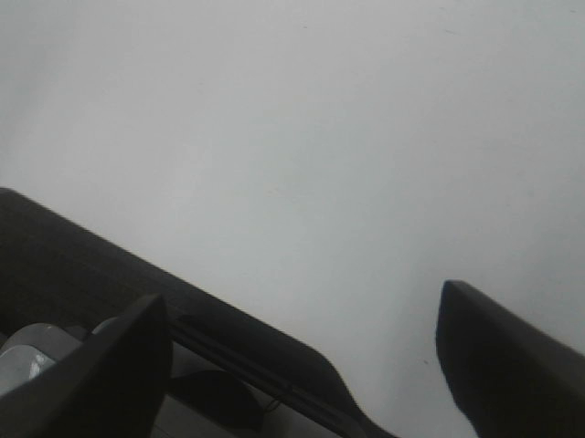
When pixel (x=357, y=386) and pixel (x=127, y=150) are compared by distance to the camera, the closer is pixel (x=357, y=386).
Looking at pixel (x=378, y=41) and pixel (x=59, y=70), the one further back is pixel (x=59, y=70).
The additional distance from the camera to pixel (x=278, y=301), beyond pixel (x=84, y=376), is 25.0 centimeters.
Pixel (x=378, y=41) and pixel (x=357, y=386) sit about 25.5 centimeters from each other.
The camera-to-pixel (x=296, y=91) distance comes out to 36.3 centimeters.
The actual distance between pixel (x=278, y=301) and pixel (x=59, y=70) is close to 28.9 centimeters.
